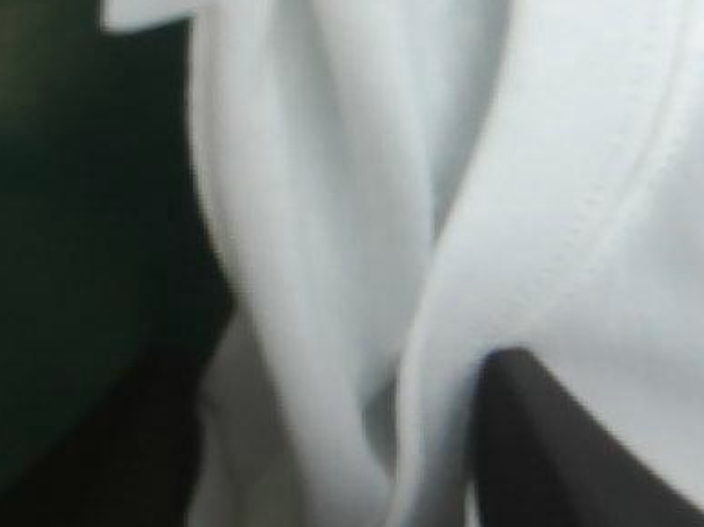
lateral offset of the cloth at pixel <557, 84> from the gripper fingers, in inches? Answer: 0.8 in right, more or less.
